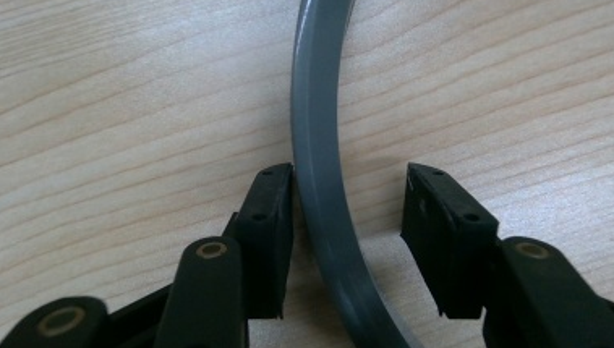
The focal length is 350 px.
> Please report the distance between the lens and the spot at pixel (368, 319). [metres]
That's 0.081 m.
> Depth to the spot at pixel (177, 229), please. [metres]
About 0.113 m from the camera.
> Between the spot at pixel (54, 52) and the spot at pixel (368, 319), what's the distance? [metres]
0.120 m or so.
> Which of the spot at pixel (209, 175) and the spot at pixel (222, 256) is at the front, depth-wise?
The spot at pixel (222, 256) is closer.
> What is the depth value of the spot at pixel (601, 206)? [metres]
The camera is 0.107 m from the spot at pixel (601, 206).
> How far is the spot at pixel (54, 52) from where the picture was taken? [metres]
Its depth is about 0.110 m.
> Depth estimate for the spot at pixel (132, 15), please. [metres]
I'd estimate 0.108 m.
